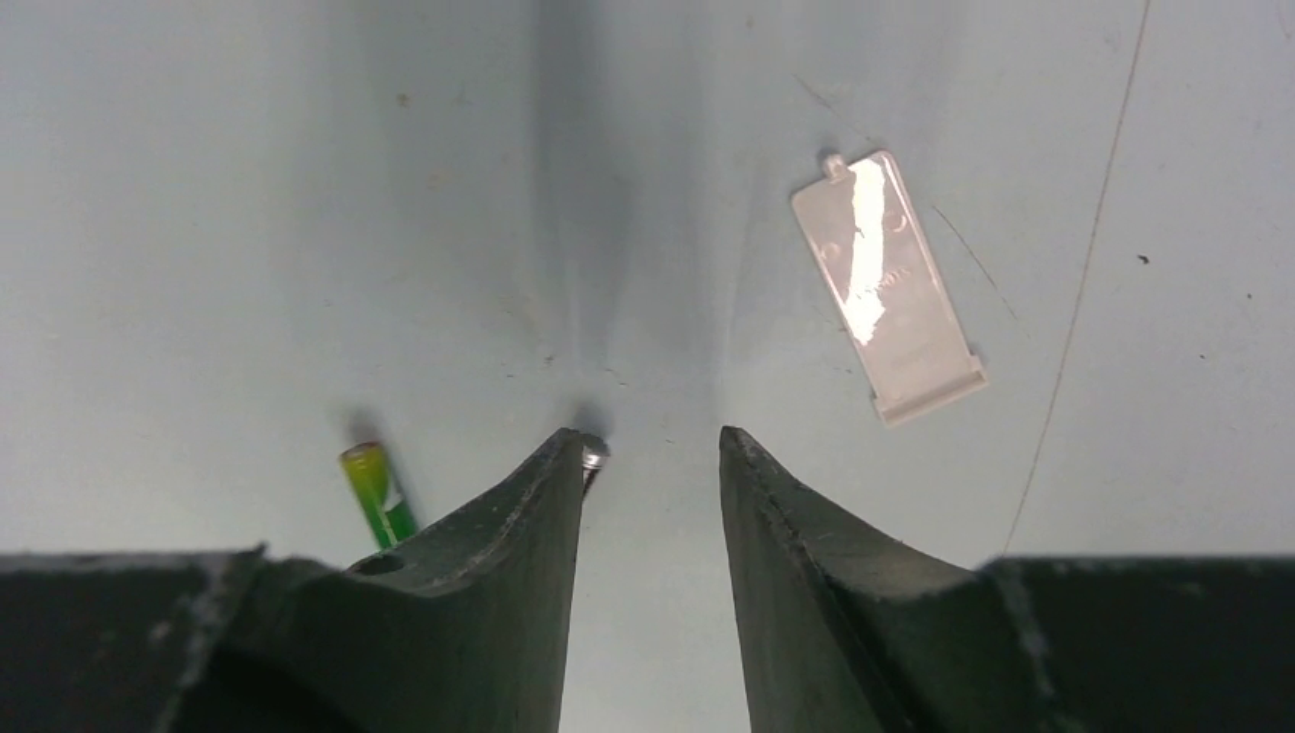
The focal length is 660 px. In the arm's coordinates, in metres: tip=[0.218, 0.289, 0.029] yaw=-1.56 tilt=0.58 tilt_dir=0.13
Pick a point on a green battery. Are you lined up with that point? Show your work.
Green battery: pixel (365, 464)
Going straight down, the gripper lands at: (657, 414)
Offset right in the picture ≈ -0.073 m
Offset up in the picture ≈ -0.012 m
Picture right, in the arm's axes = (cos(yaw), sin(yaw)) = (cos(-1.56), sin(-1.56)) = (0.011, -1.000)
Picture up, in the arm's axes = (-sin(yaw), cos(yaw)) = (1.000, 0.011)
Move = offset right × picture right + offset up × picture up = -0.073 × (0.011, -1.000) + (-0.012) × (1.000, 0.011) = (-0.013, 0.073) m
Target = tip + move = (0.218, 0.289) + (-0.013, 0.073) = (0.205, 0.362) m
Distance to move = √((-0.013)² + 0.073²) = 0.074 m
Lined up (within 0.02 m)? 0.074 ≥ 0.02, so no
